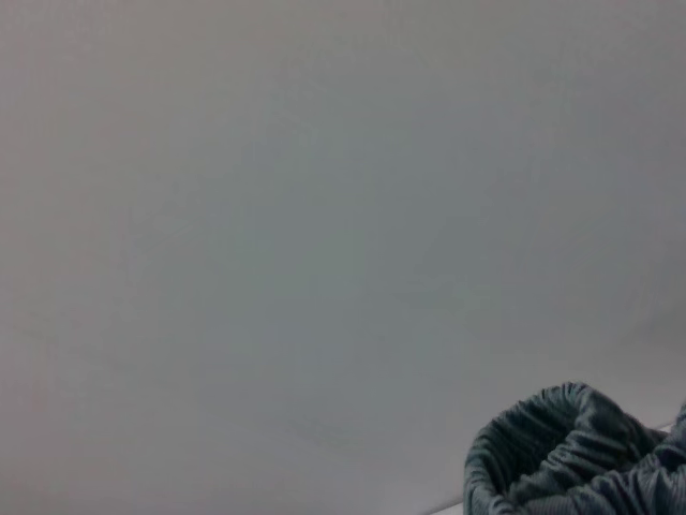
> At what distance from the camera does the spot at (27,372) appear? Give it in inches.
20 inches
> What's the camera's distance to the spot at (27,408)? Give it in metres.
0.57 metres
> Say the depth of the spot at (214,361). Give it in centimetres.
46 centimetres
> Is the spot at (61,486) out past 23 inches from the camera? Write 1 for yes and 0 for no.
1
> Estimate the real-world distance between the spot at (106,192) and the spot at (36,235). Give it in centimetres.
7 centimetres
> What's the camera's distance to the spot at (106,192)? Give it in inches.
13 inches
